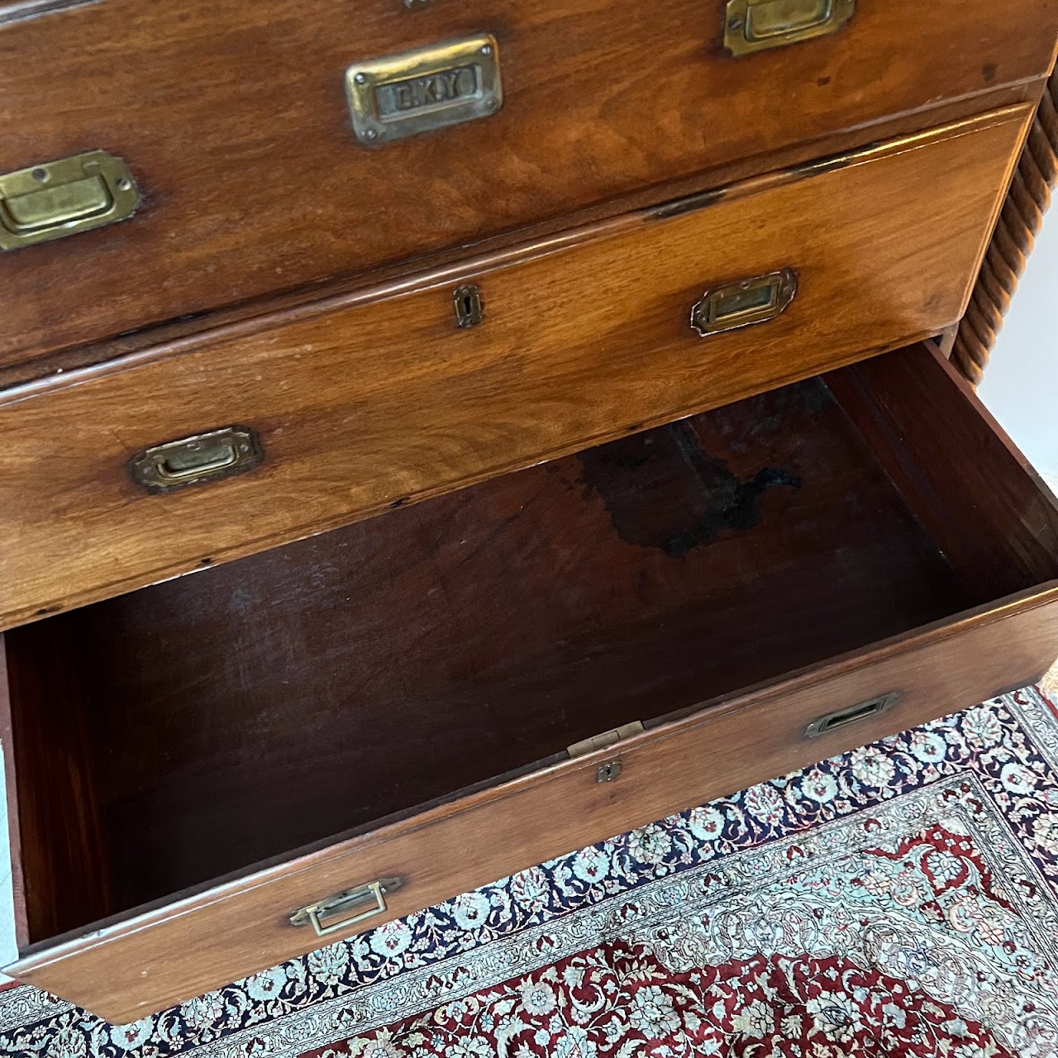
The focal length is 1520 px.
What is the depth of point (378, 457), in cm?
120.1
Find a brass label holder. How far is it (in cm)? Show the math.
Location: (423, 90)
Edges: (350, 109), (498, 69)
Span in the image = √((498 - 350)² + (109 - 69)²) = 153 px
Physical span ≈ 10.0 cm
Distance = focal length × physical span / span in the image = 1520 × 10.0 / 153 = 99.3 cm
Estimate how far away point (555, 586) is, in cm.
149.3
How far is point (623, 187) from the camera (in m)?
1.11
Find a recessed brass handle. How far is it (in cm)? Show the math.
Location: (197, 459)
Edges: (131, 474), (260, 443)
Span in the image = √((260 - 131)² + (474 - 443)²) = 133 px
Physical span ≈ 9.9 cm
Distance = focal length × physical span / span in the image = 1520 × 9.9 / 133 = 113.1 cm
